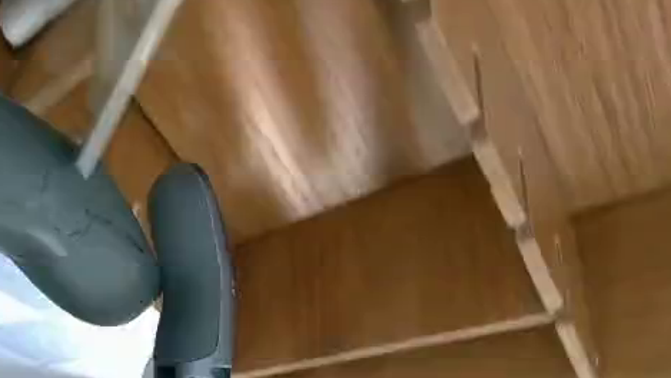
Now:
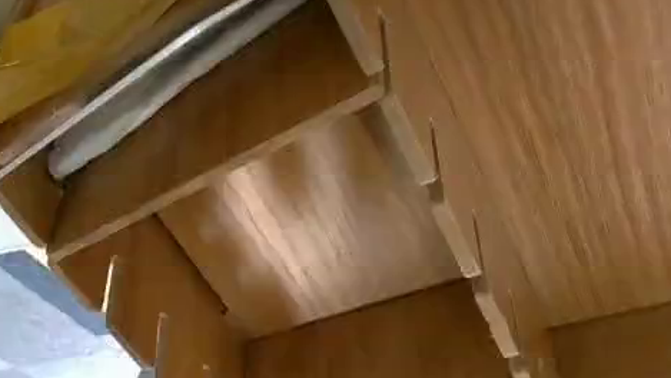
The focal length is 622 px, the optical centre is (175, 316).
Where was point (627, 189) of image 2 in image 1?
out of view
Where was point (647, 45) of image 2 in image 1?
out of view
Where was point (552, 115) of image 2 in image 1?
out of view
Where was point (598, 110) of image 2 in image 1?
out of view
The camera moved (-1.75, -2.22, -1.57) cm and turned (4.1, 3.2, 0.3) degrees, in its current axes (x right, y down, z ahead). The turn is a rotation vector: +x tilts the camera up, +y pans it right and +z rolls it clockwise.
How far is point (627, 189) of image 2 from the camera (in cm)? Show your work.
In image 1: out of view, so can't triangulate
Depth ≈ 16.7 cm
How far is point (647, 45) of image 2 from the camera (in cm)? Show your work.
In image 1: out of view, so can't triangulate
Depth ≈ 14.2 cm
